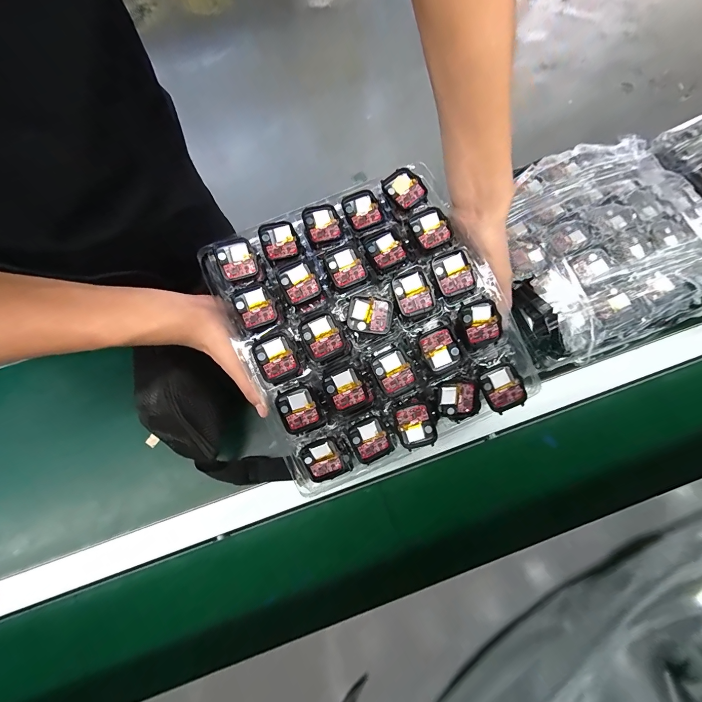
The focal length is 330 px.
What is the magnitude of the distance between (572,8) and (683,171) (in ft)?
6.33

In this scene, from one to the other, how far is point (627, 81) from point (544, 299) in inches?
69.98

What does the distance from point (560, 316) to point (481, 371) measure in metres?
0.14

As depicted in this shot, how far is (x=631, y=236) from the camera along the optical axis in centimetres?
39.8

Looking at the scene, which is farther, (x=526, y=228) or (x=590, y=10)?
(x=590, y=10)

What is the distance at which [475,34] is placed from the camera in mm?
256

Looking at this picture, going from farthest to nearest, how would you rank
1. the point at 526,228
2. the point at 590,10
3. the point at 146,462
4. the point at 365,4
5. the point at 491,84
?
1. the point at 365,4
2. the point at 590,10
3. the point at 146,462
4. the point at 526,228
5. the point at 491,84

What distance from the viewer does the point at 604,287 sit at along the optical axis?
38.8 centimetres

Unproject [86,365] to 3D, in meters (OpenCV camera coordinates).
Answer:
(-0.414, 0.023, 0.509)

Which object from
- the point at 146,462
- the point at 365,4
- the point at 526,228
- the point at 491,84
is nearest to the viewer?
the point at 491,84

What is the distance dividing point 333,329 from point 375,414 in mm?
94

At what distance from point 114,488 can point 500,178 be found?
2.016 ft

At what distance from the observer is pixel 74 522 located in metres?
0.44

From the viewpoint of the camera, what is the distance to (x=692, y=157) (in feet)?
1.48

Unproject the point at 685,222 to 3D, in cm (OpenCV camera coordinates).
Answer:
(42.2, -16.3, 41.1)

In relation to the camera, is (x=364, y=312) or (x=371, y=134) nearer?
(x=364, y=312)

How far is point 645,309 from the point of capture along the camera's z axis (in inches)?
14.86

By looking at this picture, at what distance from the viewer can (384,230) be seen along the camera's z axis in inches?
13.45

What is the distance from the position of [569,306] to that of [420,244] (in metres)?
0.20

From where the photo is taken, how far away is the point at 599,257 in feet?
1.29

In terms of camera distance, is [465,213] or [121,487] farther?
[121,487]

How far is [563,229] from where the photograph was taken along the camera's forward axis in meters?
0.42

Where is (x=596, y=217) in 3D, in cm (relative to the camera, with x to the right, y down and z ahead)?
(30.7, -16.7, 40.7)
